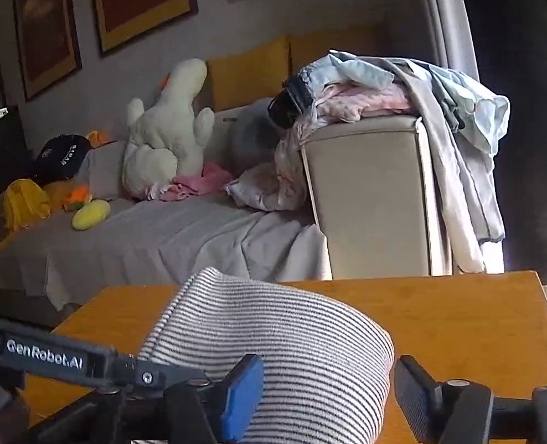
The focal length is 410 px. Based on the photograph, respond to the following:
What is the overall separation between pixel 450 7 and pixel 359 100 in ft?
1.542

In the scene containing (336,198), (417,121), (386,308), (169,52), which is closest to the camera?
(386,308)

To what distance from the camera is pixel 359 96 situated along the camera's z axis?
0.806 metres

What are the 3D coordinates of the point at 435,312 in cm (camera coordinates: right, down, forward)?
(14.6, 8.0, 34.5)

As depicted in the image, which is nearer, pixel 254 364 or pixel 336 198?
pixel 254 364

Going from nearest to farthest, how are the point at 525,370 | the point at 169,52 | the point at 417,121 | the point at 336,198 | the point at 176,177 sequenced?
the point at 525,370 < the point at 417,121 < the point at 336,198 < the point at 176,177 < the point at 169,52

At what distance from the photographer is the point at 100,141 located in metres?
2.128

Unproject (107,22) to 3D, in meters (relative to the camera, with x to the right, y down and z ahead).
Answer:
(-0.936, -1.108, 1.959)

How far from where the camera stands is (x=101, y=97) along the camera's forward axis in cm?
213.2

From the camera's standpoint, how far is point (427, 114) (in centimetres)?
76.8

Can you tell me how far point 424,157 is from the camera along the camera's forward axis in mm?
724

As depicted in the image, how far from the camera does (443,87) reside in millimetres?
841

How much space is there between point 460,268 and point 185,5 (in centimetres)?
165.1

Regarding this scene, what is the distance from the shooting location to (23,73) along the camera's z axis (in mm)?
2394

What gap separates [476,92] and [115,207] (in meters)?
1.461

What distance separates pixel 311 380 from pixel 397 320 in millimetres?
183

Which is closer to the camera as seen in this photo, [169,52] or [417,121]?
[417,121]

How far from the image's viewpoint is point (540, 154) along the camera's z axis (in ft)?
3.416

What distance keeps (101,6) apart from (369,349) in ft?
7.851

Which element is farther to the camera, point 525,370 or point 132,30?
point 132,30

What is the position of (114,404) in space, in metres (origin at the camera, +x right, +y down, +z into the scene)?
(-0.038, 0.040, 0.083)

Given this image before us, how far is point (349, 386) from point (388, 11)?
154.1cm

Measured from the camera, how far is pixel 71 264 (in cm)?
132.4
